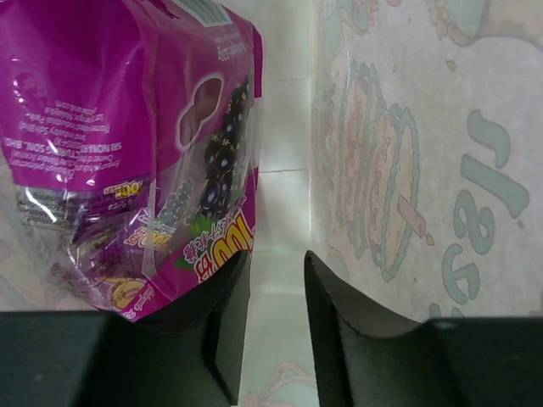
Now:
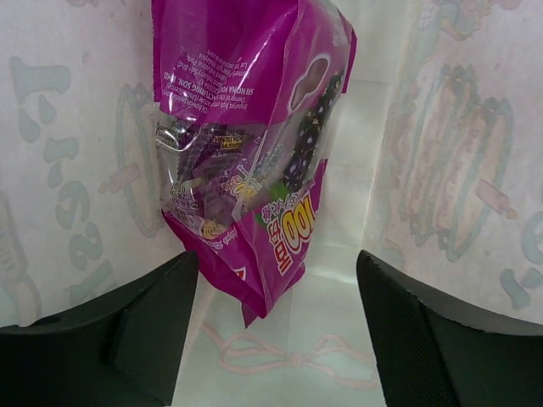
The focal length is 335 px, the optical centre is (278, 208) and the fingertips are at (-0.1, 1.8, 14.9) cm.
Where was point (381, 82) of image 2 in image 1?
[297, 79]
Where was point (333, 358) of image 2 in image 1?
[290, 390]
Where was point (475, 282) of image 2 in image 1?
[409, 310]
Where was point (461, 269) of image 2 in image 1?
[395, 292]
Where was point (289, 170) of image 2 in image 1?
[207, 200]
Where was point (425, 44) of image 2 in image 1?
[332, 35]
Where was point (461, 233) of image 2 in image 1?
[391, 252]
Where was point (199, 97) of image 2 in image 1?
[60, 159]
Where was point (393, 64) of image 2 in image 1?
[306, 58]
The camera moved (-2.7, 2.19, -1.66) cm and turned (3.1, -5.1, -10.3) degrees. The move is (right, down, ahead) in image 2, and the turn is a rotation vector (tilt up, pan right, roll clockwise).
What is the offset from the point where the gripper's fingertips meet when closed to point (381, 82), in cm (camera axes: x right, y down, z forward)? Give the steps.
Same point in image 1: (297, 79)
Lens distortion: small
Corrected for the turn = (297, 79) rotated by (-3.1, 5.1, 10.3) degrees = (347, 106)
Parallax in x = 347 - 381 = -34 px
Pixels from centre = 347 - 278 = 69 px
Depth = (focal length × move right - pixels from centre × move ahead) / parallax = (335 × (-2.7) - 69 × (-1.66)) / (-34) = (-904.5 - (-114.54)) / (-34) = -789.96 / (-34) = 23.2 cm
Right of the camera = (x - centre x) × depth / focal length = (381 - 278) × 23.2 / 335 = 7.1 cm
Down from the camera = (y - centre y) × depth / focal length = (82 - 208) × 23.2 / 335 = -8.7 cm
Offset = (right, down, depth) - fingertips = (7.1, -8.7, 23.2) - (-0.1, 1.8, 14.9) = (7.2, -10.5, 8.3) cm
Between the fingers? no
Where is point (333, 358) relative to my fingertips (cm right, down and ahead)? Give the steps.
Same point in image 1: (290, 390)
Lens distortion: small
Corrected for the turn = (290, 390) rotated by (-3.1, 5.1, 10.3) degrees = (285, 417)
Parallax in y = 417 - 358 = 59 px
Pixels from centre = 417 - 208 = 209 px
Depth = (focal length × move down - pixels from centre × move ahead) / parallax = (335 × 2.19 - 209 × (-1.66)) / 59 = (733.65 - (-346.94)) / 59 = 1080.59 / 59 = 18.3 cm
Right of the camera = (x - centre x) × depth / focal length = (333 - 278) × 18.3 / 335 = 3.0 cm
Down from the camera = (y - centre y) × depth / focal length = (358 - 208) × 18.3 / 335 = 8.2 cm
Offset = (right, down, depth) - fingertips = (3.0, 8.2, 18.3) - (-0.1, 1.8, 14.9) = (3.1, 6.4, 3.4) cm
Between the fingers? no
